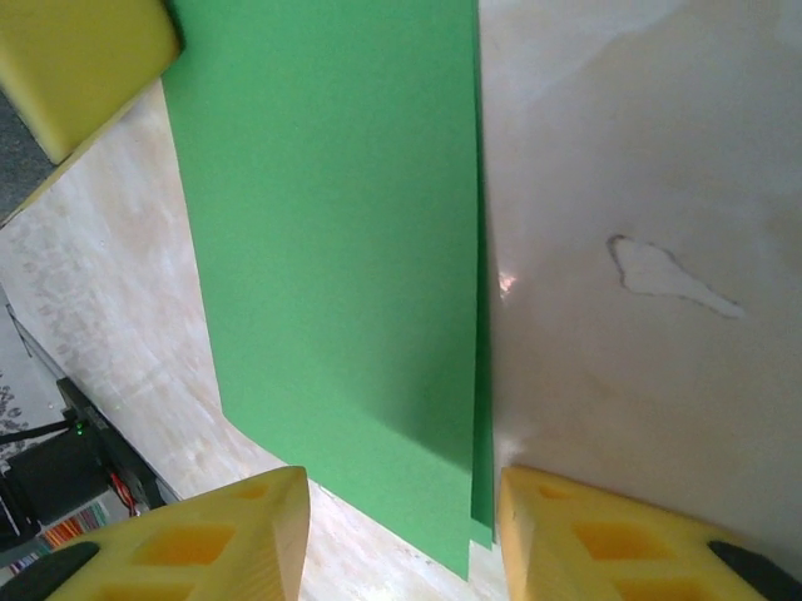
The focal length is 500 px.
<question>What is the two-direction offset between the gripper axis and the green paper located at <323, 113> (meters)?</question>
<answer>0.015 to the left; 0.065 up</answer>
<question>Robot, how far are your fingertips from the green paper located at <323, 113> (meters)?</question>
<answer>0.073</answer>
